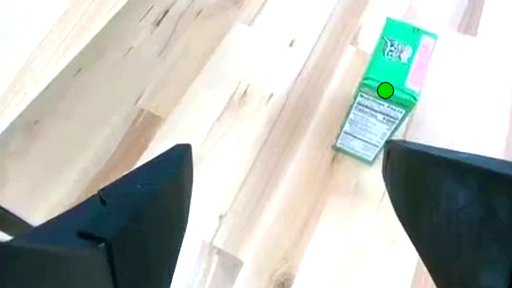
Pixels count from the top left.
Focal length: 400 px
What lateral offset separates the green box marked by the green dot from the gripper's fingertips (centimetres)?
Right 8.6 cm.
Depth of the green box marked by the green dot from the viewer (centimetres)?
Approx. 29.0 cm.
